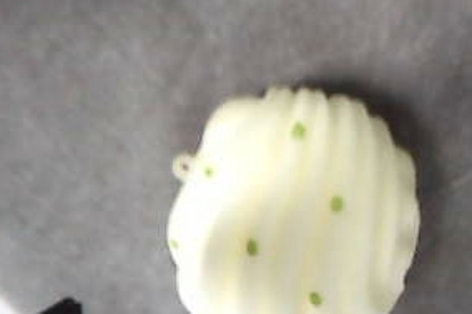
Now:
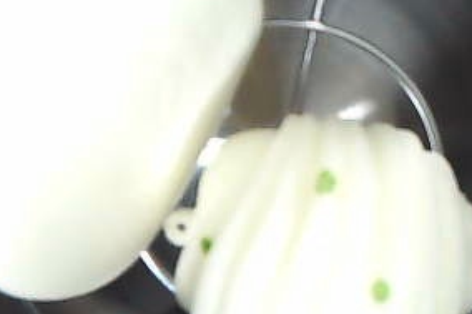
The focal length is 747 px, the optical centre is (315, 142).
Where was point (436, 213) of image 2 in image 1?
moved
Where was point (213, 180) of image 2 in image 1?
moved
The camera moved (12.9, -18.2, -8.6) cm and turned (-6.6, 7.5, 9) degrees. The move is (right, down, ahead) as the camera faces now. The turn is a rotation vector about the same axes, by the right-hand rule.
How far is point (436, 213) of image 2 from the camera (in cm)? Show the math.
Match in image 1: it moved, so can't triangulate
Depth by eye ≈ 11.1 cm
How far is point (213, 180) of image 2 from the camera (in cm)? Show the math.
Match in image 1: it moved, so can't triangulate
Depth by eye ≈ 11.4 cm
